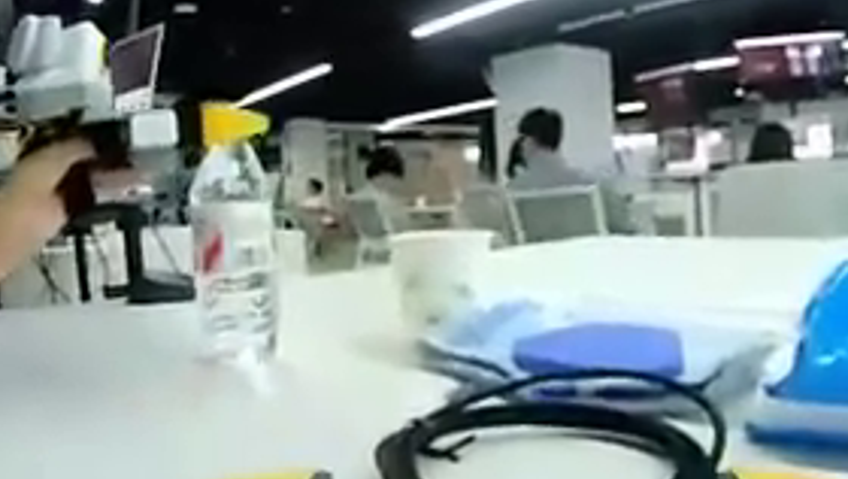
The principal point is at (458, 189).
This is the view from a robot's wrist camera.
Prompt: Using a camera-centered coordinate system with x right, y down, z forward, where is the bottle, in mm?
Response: (-195, 41, 421)

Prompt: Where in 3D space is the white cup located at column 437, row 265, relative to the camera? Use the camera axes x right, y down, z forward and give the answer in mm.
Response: (-51, 50, 434)

